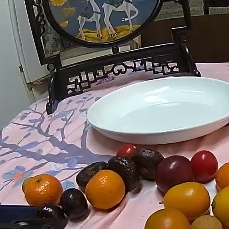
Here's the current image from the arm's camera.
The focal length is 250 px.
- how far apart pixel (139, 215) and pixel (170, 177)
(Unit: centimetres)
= 4.6
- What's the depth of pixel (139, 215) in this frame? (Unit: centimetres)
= 21.8
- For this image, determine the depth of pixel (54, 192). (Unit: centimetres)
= 25.9
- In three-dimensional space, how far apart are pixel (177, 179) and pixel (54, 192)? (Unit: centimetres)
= 13.6
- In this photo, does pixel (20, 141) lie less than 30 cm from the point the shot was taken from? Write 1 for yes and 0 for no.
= 0
